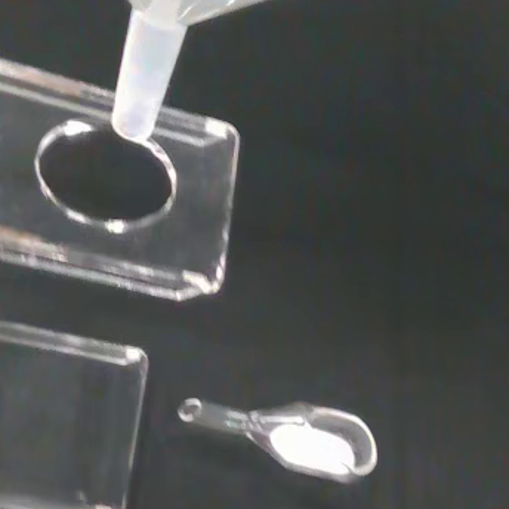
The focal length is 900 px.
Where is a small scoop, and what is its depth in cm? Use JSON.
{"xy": [317, 441], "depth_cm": 48.2}
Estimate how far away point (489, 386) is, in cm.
55.0
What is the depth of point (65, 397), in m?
0.457
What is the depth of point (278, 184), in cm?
58.6
